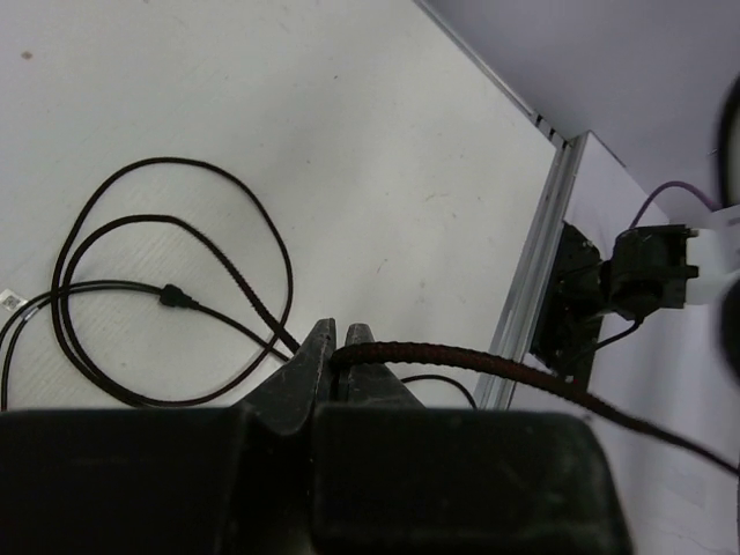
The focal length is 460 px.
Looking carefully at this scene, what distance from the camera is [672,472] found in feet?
2.00

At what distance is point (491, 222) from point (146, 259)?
1.252ft

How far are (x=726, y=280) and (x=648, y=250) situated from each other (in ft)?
0.23

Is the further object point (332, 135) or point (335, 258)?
point (332, 135)

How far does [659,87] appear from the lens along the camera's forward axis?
0.60 meters

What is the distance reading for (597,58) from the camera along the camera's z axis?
60.2 cm

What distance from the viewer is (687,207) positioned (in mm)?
742

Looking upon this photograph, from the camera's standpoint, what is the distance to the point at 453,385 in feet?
1.50

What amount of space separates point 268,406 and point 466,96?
1.905 ft

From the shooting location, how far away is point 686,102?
0.61 metres

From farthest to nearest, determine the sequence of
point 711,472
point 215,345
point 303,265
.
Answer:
point 711,472 > point 303,265 > point 215,345

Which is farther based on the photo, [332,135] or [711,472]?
[711,472]

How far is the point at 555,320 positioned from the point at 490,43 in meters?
0.40

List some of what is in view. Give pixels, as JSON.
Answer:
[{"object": "thin black cable", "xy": [463, 360]}]

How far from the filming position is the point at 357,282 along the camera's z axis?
429 millimetres

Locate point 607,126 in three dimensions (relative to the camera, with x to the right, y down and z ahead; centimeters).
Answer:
(37.2, -23.5, 68.0)

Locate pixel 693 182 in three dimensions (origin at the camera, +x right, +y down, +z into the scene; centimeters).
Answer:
(52.0, -15.6, 70.3)

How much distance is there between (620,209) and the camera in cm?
69.7
